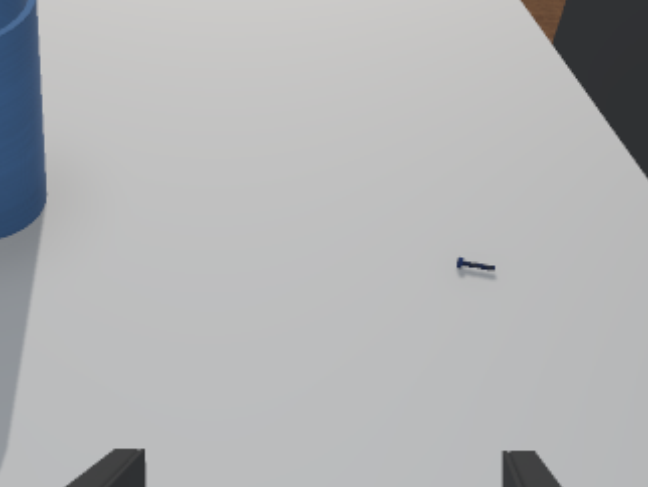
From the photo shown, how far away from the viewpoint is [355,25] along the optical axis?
1.898ft

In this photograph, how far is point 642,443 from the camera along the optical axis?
14.42 inches

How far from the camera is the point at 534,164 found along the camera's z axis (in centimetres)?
49.3

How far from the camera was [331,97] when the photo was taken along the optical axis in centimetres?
52.0

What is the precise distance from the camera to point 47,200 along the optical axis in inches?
17.30

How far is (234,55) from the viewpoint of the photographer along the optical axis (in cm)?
54.1
